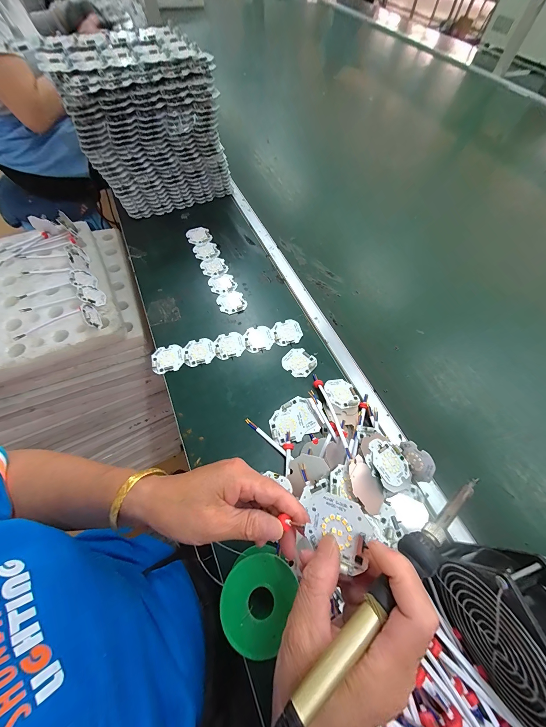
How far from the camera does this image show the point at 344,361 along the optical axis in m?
0.422

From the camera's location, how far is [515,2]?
1250mm

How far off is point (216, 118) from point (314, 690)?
0.718m

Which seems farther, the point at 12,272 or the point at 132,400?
the point at 132,400

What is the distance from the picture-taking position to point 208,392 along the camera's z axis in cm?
39.0

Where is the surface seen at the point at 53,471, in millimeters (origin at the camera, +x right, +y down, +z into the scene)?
(-213, 105, 262)

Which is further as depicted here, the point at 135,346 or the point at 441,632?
the point at 135,346

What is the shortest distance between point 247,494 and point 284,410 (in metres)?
0.163

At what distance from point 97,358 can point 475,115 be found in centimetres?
201.4

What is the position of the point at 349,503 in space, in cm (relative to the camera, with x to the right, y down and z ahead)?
(5.5, 10.2, 19.5)

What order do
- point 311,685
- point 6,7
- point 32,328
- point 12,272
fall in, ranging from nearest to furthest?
point 311,685 → point 32,328 → point 12,272 → point 6,7

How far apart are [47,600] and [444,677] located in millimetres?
332

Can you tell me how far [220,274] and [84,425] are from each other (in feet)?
1.820

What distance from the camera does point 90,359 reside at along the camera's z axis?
52.8cm

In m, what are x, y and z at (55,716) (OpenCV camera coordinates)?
(-0.126, 0.204, 0.155)

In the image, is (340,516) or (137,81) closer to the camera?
(340,516)

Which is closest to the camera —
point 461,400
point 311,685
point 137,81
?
point 311,685

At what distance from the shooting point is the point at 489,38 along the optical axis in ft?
4.463

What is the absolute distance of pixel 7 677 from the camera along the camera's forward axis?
154 millimetres

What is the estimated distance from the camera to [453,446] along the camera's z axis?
6.091ft

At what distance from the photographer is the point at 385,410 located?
0.379 metres

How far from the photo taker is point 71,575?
22.1cm

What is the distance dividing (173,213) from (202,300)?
0.885 ft
